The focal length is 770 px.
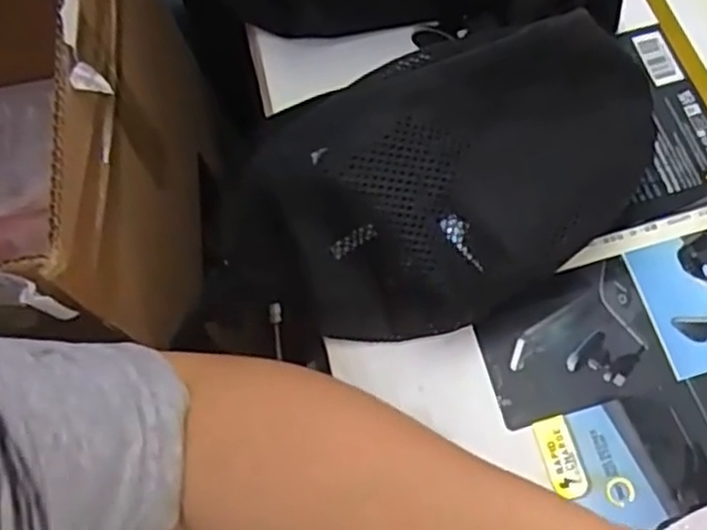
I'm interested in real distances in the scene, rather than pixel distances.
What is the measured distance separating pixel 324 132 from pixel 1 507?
20.8cm

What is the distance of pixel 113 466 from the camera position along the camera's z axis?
31.6 centimetres

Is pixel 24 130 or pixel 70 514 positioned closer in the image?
pixel 70 514

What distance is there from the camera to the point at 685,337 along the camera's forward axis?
1.299 feet

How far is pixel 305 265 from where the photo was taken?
1.378 ft

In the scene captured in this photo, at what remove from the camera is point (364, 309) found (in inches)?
16.72

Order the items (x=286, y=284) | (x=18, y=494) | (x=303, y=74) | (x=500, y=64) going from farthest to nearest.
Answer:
1. (x=303, y=74)
2. (x=286, y=284)
3. (x=500, y=64)
4. (x=18, y=494)

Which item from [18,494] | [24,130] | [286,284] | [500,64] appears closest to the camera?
[18,494]

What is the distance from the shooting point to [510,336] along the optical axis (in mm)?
412

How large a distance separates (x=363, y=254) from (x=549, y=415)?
0.129 m

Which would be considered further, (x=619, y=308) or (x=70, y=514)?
(x=619, y=308)

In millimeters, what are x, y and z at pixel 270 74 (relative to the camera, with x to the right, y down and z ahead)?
(-60, -143, 592)

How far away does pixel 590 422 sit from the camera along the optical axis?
384 mm

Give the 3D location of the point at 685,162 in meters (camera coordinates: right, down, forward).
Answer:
(0.200, -0.062, 0.442)

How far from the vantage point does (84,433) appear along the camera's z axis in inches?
12.18

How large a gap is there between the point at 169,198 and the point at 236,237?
0.456 ft

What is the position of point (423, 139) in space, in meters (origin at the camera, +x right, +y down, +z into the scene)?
(0.034, -0.061, 0.371)

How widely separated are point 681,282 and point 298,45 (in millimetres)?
309

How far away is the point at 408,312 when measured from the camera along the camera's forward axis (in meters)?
0.421

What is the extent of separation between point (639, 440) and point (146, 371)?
0.238m

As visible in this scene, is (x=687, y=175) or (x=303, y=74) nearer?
(x=687, y=175)

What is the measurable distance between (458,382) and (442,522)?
15.1 centimetres

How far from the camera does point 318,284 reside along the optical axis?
42.4 centimetres
